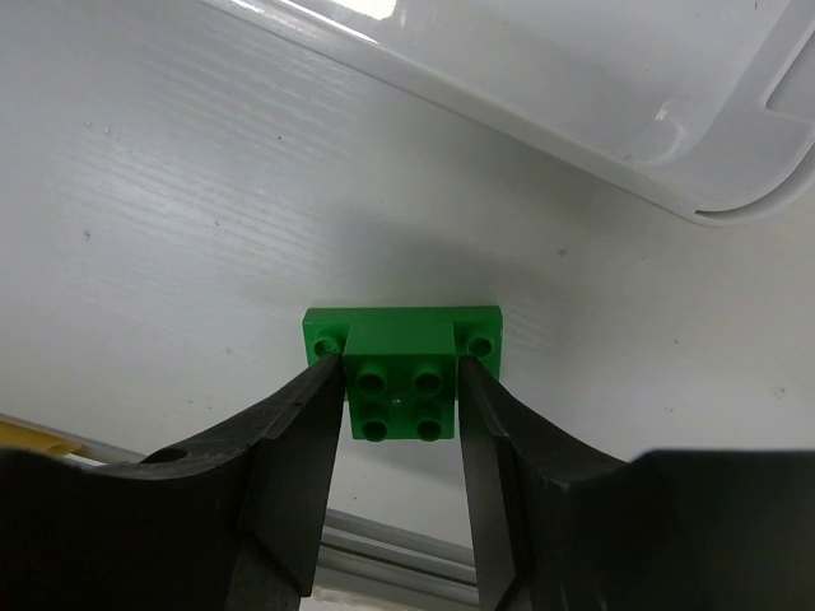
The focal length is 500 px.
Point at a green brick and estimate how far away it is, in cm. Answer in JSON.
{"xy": [400, 350], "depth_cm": 13.1}
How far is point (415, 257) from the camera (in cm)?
15.5
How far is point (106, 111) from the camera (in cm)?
13.7
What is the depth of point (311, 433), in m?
0.108
